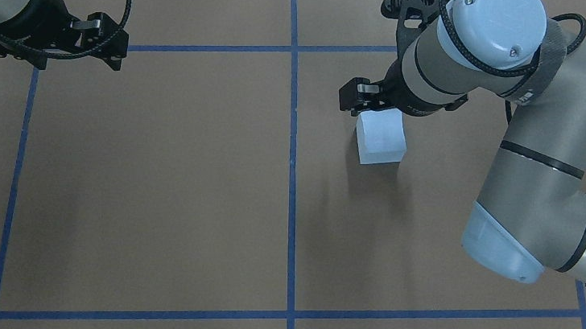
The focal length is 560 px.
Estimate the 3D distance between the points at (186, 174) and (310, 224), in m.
0.20
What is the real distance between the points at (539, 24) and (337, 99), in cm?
44.0
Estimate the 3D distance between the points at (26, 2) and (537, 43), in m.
0.43
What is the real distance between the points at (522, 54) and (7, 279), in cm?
71.2
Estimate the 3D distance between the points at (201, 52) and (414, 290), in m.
0.48
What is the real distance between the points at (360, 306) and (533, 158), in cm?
37.5
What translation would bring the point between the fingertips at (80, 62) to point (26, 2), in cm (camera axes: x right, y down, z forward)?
2.5, -3.6, -17.8
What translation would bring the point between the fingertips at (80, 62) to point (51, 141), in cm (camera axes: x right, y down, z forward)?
-10.7, 10.3, 16.2
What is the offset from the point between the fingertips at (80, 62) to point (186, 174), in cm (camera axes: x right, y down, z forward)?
9.5, 15.0, 14.9
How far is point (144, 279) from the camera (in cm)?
77.1
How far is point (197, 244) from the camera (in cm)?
79.0
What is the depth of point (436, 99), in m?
0.57
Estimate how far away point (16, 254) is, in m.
0.78
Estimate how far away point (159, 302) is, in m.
0.76
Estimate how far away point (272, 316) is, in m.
0.76
